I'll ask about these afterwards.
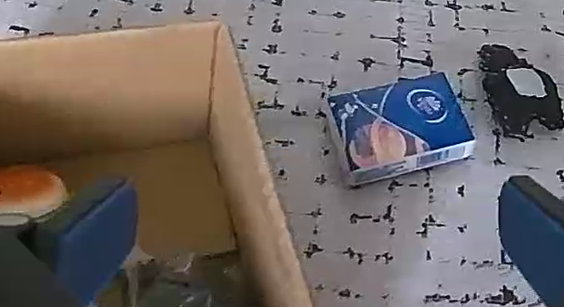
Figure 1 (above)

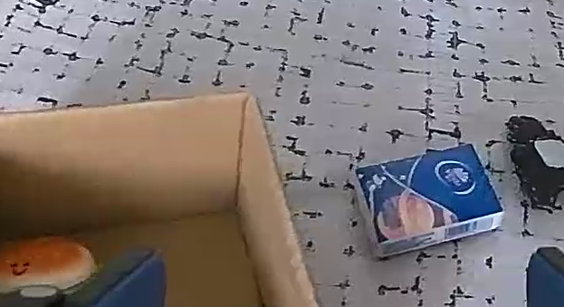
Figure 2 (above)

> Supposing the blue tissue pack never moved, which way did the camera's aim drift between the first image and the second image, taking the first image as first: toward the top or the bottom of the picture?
the top
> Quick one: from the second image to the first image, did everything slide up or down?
up
